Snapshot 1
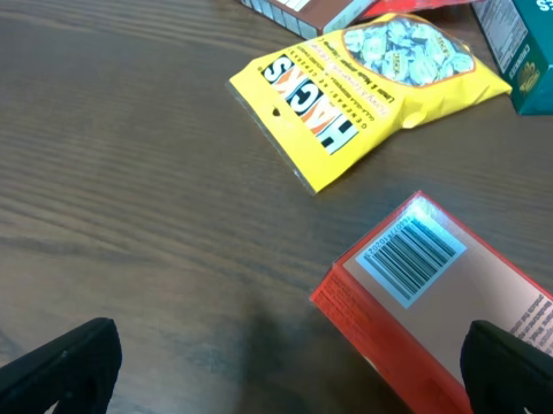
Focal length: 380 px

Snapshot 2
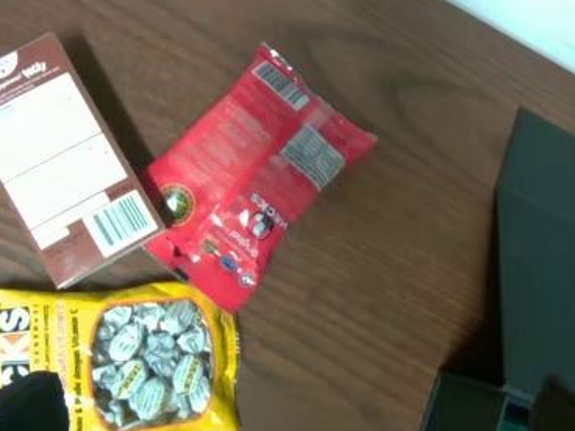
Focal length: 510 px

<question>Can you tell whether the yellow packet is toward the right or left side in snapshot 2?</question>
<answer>Left.</answer>
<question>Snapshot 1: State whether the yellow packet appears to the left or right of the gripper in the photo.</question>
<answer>Right.</answer>
